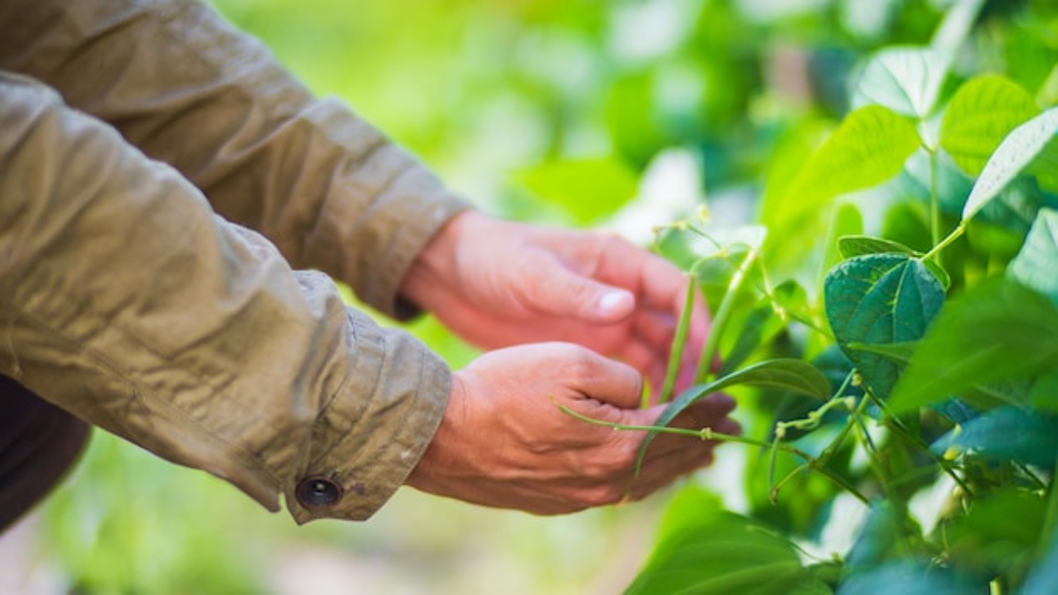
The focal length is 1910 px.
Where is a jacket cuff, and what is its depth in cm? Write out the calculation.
Location: (372, 426)
Opposite edges: (325, 518), (414, 338)
Size in the image = sqrt((414 - 325)^2 + (518 - 338)^2) = 201 px
Physical size: about 9.6 cm
Depth = focal length * physical size / size in the image = 1910 * 9.6 / 201 = 91.2 cm
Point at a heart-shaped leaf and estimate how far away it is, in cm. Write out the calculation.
Location: (852, 159)
Opposite edges: (769, 215), (910, 122)
Size in the image = sqrt((910 - 769)^2 + (215 - 122)^2) = 169 px
Physical size: about 8.7 cm
Depth = focal length * physical size / size in the image = 1910 * 8.7 / 169 = 98.3 cm
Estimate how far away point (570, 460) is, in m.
0.977
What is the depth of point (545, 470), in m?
0.977
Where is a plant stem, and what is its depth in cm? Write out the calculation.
Location: (720, 436)
Opposite edges: (558, 406), (869, 501)
Size in the image = sqrt((869 - 558)^2 + (501 - 406)^2) = 325 px
Physical size: about 15.5 cm
Depth = focal length * physical size / size in the image = 1910 * 15.5 / 325 = 91.1 cm
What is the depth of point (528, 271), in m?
1.109
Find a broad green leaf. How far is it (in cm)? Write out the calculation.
Location: (747, 377)
Opposite edges: (639, 445), (818, 371)
Size in the image = sqrt((818 - 639)^2 + (445 - 371)^2) = 194 px
Physical size: about 9.0 cm
Depth = focal length * physical size / size in the image = 1910 * 9.0 / 194 = 88.6 cm
